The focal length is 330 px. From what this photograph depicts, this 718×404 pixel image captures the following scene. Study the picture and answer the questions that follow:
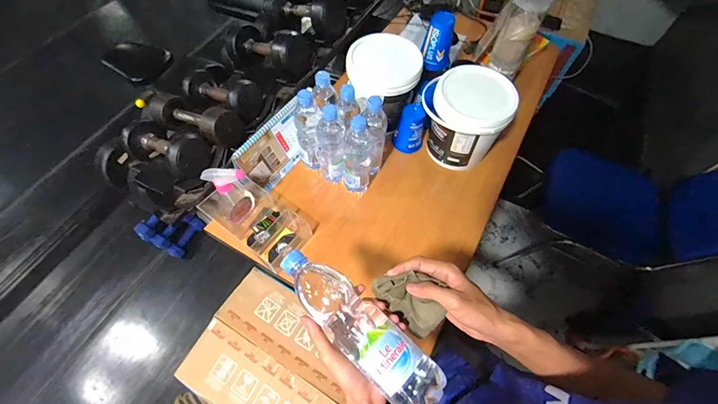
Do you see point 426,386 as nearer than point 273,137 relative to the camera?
Yes

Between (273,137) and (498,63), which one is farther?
(498,63)

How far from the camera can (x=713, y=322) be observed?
1.13m

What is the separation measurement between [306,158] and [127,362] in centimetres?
129.7

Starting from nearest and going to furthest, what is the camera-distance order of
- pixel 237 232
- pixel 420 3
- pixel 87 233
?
pixel 237 232, pixel 420 3, pixel 87 233

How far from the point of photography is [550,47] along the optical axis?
124.4 centimetres

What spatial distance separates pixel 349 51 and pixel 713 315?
4.858ft

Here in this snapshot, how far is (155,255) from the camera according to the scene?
1.92m

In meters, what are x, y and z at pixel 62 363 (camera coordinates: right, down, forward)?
(-1.326, 0.722, 1.473)

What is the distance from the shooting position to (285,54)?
941 mm

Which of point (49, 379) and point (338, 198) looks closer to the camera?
point (338, 198)

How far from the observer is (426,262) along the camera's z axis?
1.320 feet

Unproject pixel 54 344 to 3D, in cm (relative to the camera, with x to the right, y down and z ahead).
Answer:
(-137.9, 64.4, 149.2)

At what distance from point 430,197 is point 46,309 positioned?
195.2 centimetres

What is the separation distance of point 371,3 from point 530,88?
688 millimetres

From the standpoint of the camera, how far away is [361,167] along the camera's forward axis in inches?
31.56

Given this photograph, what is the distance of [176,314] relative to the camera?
153.5cm

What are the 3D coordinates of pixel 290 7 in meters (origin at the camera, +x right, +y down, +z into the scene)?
(-0.240, -0.680, 1.152)

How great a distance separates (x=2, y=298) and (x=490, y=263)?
250.9 cm

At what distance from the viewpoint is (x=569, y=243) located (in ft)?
4.08

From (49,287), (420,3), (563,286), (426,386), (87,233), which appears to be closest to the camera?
(426,386)

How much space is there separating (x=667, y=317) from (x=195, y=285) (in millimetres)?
1972

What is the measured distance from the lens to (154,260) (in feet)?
6.23
